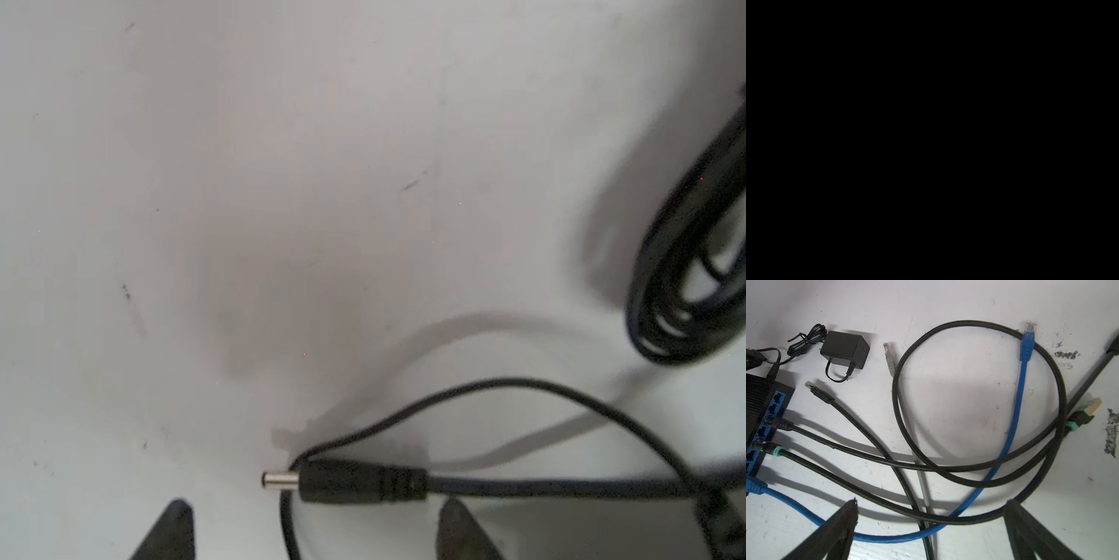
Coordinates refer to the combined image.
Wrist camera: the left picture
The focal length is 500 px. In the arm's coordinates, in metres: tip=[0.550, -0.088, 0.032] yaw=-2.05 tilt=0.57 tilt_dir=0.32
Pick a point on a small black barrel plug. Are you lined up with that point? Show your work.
Small black barrel plug: at (341, 482)
Going straight down, the gripper lands at: (333, 484)
Offset right in the picture ≈ 0.002 m
Offset up in the picture ≈ 0.001 m
Picture right, in the arm's axes = (cos(yaw), sin(yaw)) = (cos(-2.05), sin(-2.05)) = (-0.461, -0.887)
Picture up, in the arm's axes = (-sin(yaw), cos(yaw)) = (0.887, -0.461)
Move = offset right × picture right + offset up × picture up = 0.002 × (-0.461, -0.887) + 0.001 × (0.887, -0.461) = (0.000, -0.002) m
New position = tip + move = (0.550, -0.088) + (0.000, -0.002) = (0.550, -0.090) m
Length of the move = √(0.000² + (-0.002)²) = 0.002 m
Lined up (within 0.02 m)? 0.002 < 0.02, so yes
